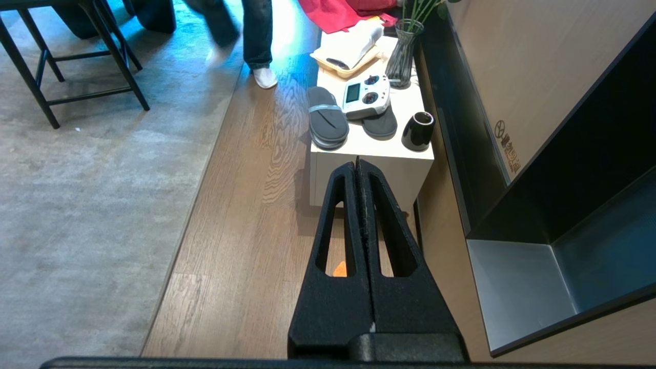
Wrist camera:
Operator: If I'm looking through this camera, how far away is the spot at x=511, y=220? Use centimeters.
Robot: 81.4
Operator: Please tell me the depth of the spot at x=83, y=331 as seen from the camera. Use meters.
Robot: 1.025
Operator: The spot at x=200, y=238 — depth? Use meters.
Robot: 1.248
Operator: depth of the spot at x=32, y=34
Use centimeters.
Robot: 149.1
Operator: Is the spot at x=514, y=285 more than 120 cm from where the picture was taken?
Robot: no
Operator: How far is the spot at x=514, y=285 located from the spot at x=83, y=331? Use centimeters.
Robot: 128.0
